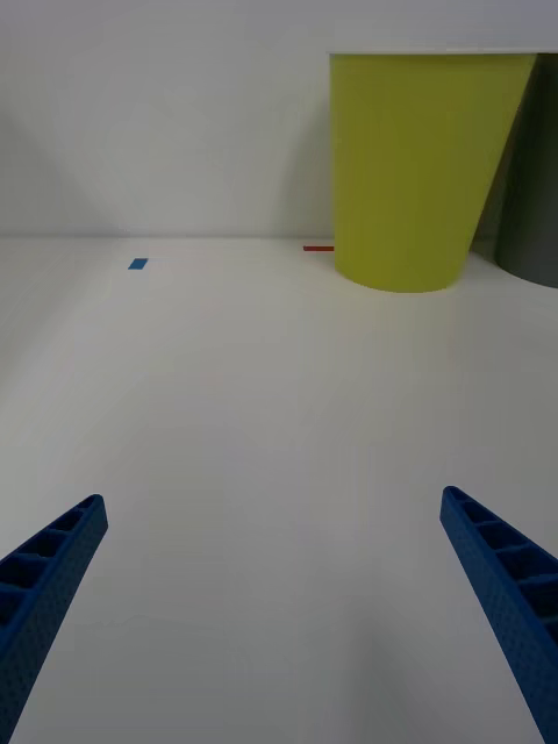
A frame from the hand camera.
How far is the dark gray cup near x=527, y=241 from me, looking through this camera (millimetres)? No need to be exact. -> 532
